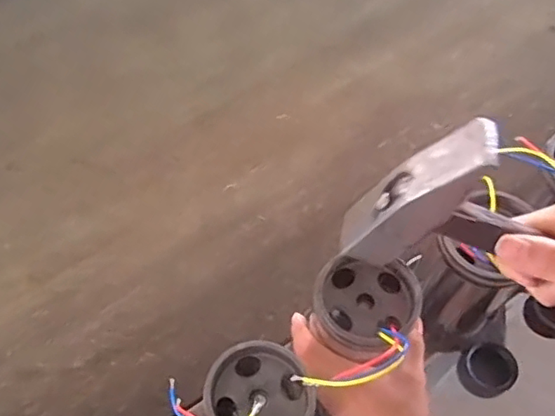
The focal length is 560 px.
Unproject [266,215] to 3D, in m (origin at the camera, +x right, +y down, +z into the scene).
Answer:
(-0.016, 0.011, 0.760)

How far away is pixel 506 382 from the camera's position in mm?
607

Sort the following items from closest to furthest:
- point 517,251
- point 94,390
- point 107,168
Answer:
point 517,251 → point 94,390 → point 107,168

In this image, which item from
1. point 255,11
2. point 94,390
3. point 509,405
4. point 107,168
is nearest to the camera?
point 94,390

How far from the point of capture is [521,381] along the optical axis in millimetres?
1324

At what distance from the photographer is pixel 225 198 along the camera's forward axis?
30.23 inches

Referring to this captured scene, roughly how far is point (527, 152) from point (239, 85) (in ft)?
1.506

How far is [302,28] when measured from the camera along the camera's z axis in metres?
0.948

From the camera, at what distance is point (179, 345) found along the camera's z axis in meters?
0.660

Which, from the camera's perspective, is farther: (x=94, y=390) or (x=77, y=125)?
(x=77, y=125)

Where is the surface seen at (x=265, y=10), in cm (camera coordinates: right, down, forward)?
(-2.2, -32.8, 96.4)

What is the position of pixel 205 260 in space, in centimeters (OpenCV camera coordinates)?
(-9.4, 6.9, 71.9)

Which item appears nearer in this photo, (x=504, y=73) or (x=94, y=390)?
(x=94, y=390)

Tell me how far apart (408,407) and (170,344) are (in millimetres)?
294

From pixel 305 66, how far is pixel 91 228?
42.3 cm

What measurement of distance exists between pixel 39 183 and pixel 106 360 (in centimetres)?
30.3

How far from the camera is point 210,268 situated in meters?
0.712

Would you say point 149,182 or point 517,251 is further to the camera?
point 149,182

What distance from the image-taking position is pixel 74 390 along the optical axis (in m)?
0.637

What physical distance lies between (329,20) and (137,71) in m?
0.326

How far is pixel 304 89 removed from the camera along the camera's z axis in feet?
2.937

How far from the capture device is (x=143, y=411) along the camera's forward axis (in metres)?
0.651

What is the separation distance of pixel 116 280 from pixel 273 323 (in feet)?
0.691
